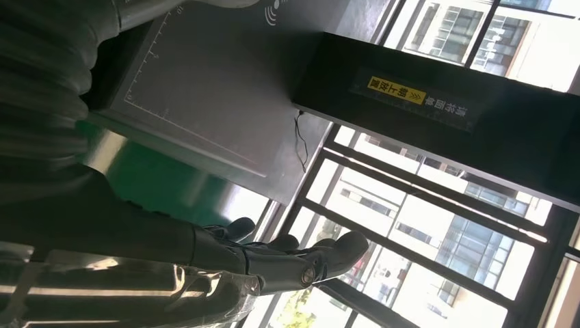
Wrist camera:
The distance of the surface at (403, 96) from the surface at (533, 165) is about 19.2 centimetres.
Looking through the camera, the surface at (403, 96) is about 45.3 centimetres away.
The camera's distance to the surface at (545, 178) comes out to 37.2 centimetres.
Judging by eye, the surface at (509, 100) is 40.3 centimetres from the camera.
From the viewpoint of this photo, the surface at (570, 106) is 37.8 centimetres away.
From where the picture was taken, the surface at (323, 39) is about 52.1 centimetres away.
